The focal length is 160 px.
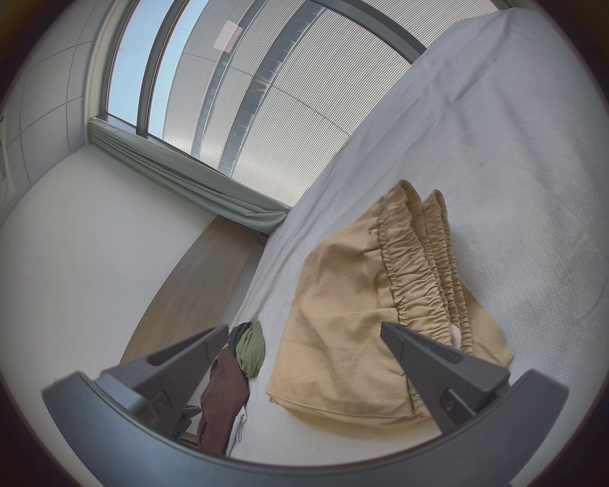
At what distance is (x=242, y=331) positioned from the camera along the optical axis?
0.439 meters

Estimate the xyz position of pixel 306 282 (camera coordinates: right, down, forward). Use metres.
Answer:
(0.005, 0.059, 0.257)

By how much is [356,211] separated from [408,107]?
1.085 feet

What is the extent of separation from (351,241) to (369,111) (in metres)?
1.025

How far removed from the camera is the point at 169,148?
98.2 cm

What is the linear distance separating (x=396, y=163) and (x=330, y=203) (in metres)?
0.230

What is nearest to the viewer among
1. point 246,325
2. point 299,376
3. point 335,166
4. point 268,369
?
point 299,376

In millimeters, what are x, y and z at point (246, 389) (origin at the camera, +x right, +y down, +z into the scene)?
(-131, 336, 294)

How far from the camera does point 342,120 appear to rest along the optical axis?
80.9cm

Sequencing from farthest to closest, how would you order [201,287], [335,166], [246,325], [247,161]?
[247,161] → [201,287] → [335,166] → [246,325]

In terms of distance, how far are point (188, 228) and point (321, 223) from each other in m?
1.115

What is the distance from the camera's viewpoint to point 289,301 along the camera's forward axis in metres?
0.354

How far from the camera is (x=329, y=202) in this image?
1.536ft

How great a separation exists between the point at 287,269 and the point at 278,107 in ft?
3.095

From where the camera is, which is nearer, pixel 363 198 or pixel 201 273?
pixel 363 198

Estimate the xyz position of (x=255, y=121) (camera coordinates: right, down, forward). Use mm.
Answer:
(-302, -765, 860)

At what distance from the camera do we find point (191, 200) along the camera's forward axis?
3.841 feet

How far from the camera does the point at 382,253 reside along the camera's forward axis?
111mm

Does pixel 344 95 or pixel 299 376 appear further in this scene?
pixel 344 95

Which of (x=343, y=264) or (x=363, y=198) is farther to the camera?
(x=363, y=198)

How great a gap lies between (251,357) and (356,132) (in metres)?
0.947

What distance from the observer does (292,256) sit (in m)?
0.509

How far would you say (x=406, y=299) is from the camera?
0.086 m
